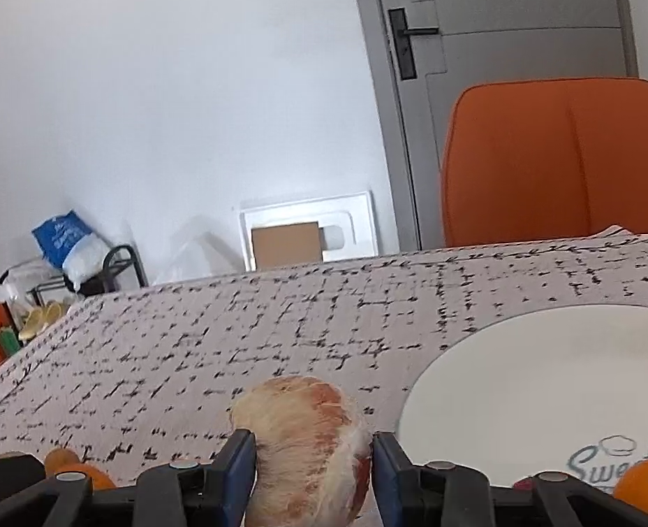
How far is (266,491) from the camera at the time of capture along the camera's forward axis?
0.117 m

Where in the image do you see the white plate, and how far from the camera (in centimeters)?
[616, 373], 25.4 centimeters

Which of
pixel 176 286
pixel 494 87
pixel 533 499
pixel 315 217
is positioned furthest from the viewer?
pixel 315 217

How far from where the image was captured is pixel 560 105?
2.387ft

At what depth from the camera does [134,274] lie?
1.968 metres

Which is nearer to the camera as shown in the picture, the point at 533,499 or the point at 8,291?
the point at 533,499

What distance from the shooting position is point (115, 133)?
1.823m

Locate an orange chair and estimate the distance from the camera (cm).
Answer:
(582, 163), 72.1 cm

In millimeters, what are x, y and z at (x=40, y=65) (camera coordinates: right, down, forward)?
(-1111, -816, 1754)

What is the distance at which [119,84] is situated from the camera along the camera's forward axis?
175.1cm

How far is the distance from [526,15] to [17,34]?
74.54 inches

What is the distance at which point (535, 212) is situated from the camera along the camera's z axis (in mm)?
699

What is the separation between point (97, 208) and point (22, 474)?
1972 millimetres

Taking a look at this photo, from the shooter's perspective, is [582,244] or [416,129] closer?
[582,244]

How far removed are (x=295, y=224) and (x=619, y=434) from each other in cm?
159.4

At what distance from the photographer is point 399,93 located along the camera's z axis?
1603mm

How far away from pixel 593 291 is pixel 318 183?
1.441m

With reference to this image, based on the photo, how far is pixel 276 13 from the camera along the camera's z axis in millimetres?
1583

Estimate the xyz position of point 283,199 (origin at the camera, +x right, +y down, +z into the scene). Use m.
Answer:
(-0.141, -0.223, 1.808)
